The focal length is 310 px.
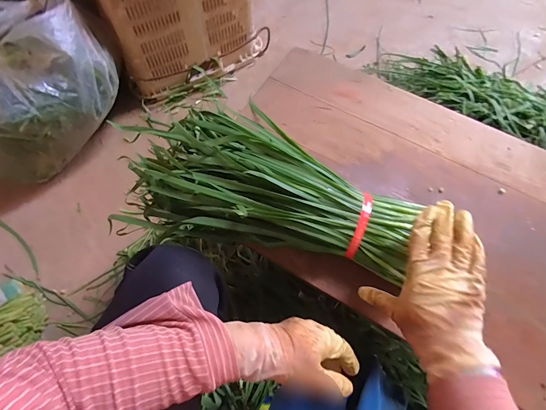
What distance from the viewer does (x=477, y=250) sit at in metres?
0.359

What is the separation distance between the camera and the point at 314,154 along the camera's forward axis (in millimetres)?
531

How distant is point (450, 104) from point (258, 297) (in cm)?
68.8

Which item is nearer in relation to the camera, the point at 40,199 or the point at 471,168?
the point at 471,168

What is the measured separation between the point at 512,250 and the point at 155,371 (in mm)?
536

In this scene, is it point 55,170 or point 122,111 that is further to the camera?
point 122,111

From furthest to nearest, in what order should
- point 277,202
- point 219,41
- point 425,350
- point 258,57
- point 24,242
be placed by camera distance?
point 258,57, point 219,41, point 24,242, point 277,202, point 425,350

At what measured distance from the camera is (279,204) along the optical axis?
41.5cm

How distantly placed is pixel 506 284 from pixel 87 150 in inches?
42.36

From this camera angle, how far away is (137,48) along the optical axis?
85.8 cm

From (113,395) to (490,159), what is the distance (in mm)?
644

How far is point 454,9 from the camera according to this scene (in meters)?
1.195

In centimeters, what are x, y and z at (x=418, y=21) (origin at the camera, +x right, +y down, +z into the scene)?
(53.5, -67.6, 116.4)

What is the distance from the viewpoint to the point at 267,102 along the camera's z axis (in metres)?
0.577

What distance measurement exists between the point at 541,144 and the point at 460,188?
14.80 inches

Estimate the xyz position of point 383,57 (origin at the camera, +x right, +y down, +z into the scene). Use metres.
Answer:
(0.387, -0.519, 1.105)

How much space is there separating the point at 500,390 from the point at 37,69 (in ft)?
3.374

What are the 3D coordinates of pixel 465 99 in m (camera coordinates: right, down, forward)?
(0.482, -0.265, 0.802)

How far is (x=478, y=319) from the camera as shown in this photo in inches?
12.78

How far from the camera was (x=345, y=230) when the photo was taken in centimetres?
42.3

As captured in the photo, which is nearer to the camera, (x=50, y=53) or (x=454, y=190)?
(x=454, y=190)

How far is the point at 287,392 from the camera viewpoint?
562 mm

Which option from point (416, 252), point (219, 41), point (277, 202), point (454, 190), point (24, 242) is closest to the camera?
point (416, 252)
